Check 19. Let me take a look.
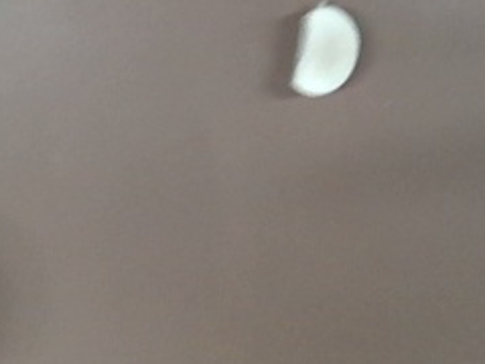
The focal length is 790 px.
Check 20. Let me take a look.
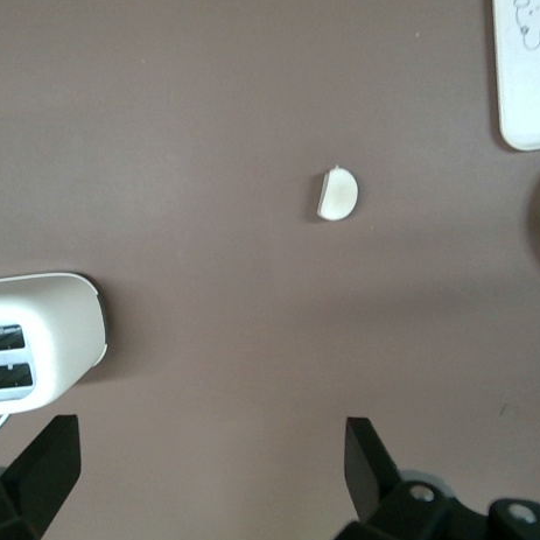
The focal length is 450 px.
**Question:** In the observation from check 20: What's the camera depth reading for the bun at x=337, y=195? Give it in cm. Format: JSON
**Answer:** {"answer_cm": 56.2}

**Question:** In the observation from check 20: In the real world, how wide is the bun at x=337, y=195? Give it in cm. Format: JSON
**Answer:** {"answer_cm": 4.5}

